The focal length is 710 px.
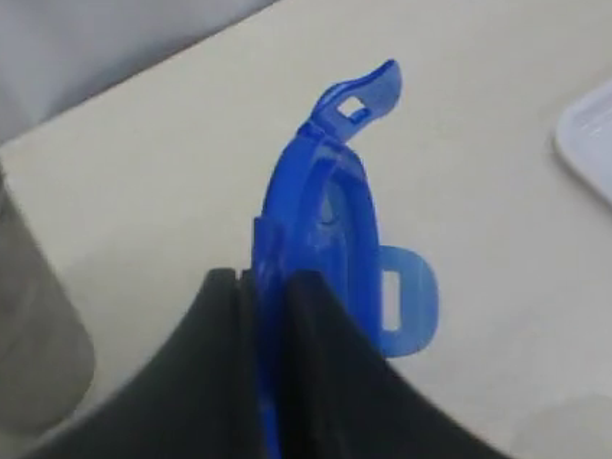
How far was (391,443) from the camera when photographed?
71 mm

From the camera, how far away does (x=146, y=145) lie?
1.521ft

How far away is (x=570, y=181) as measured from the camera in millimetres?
404

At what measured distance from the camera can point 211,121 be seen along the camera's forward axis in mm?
466

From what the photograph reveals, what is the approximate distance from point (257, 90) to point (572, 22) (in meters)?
0.21

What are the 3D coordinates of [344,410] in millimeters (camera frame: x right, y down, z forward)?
(4, 19, 78)

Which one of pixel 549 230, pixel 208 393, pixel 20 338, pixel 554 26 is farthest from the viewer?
pixel 554 26

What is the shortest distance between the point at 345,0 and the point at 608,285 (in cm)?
27.0

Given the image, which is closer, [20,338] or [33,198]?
[20,338]

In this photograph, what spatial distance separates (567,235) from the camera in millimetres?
386

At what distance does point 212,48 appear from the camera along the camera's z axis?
50.4 cm

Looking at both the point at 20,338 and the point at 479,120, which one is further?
the point at 479,120

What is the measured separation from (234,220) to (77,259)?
0.10 metres

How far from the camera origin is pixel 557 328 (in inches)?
14.20

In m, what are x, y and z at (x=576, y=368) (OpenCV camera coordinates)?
(0.126, 0.064, 0.349)

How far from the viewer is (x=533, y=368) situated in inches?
13.85

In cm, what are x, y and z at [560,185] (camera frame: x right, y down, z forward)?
(14.1, -2.5, 40.3)

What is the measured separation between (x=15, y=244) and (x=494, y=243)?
243 mm

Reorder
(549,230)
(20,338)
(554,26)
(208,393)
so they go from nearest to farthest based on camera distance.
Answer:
(208,393), (20,338), (549,230), (554,26)

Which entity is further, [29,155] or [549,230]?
[29,155]

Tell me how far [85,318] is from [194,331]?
32.3 centimetres

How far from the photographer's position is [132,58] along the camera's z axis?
1.617 feet

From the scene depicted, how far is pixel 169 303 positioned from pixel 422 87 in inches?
8.24
